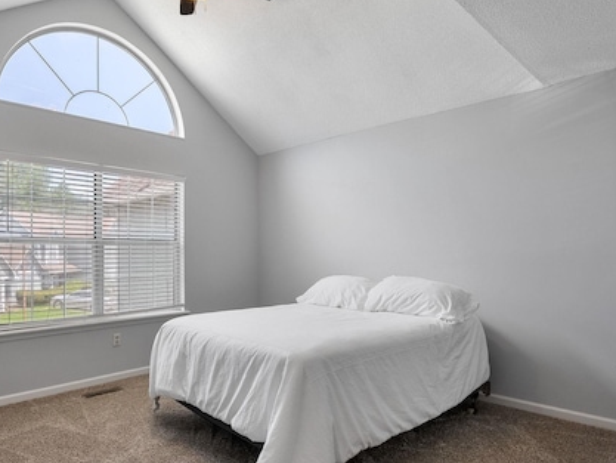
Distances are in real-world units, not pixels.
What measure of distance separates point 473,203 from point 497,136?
51cm

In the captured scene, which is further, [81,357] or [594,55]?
[81,357]

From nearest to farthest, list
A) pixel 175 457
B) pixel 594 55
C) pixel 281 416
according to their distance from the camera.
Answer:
pixel 281 416 → pixel 175 457 → pixel 594 55

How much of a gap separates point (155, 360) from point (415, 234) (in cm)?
231

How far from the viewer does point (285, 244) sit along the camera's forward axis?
466 centimetres

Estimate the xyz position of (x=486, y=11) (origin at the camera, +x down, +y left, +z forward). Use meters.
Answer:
(-1.11, -0.89, 2.28)

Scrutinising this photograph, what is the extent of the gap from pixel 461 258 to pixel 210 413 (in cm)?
224

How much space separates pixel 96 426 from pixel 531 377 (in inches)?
118

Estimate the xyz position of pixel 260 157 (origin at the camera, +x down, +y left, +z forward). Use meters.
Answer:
(-0.87, 0.58, 4.99)

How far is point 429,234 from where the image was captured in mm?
3612

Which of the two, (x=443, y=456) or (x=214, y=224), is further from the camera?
(x=214, y=224)

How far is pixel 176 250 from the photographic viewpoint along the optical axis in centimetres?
419

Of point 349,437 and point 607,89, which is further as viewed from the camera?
point 607,89

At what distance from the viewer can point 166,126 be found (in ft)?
13.8

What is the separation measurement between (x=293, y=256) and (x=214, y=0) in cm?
250

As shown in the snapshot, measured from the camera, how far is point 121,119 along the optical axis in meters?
3.83

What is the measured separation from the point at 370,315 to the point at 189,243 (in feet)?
6.91

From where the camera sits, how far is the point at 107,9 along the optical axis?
12.3 feet

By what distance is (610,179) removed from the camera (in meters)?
2.87

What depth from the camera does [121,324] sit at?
364 centimetres

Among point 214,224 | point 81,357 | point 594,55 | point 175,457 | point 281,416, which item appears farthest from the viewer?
point 214,224

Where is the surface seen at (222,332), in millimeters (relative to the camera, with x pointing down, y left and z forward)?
(585, 504, 2389)

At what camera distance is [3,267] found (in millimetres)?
3015
